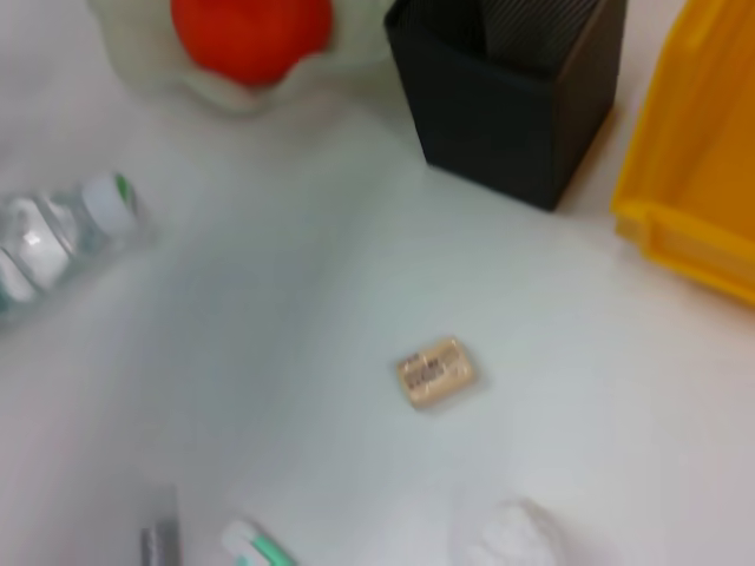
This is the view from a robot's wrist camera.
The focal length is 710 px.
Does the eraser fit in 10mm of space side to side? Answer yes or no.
no
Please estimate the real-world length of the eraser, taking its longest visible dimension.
~34mm
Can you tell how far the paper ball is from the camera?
~289mm
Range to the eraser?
~317mm
